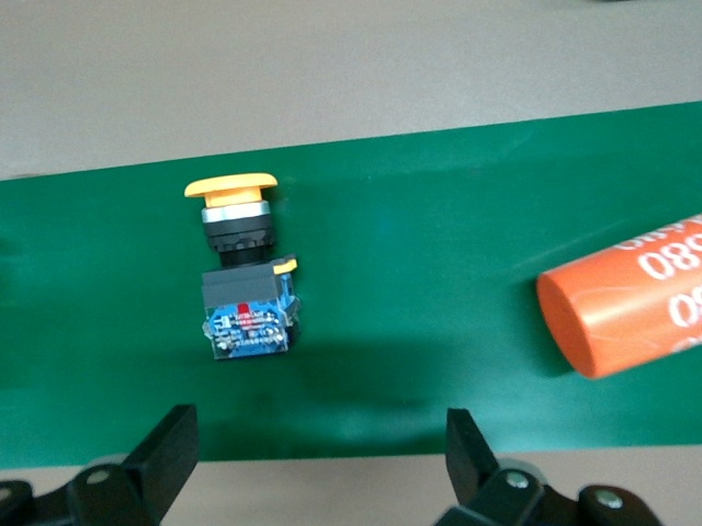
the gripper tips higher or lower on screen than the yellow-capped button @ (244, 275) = Lower.
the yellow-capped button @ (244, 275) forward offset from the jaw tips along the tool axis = 2 centimeters.
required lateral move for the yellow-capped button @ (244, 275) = Left.
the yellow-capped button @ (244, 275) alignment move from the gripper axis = Left 4 centimeters / up 5 centimeters.
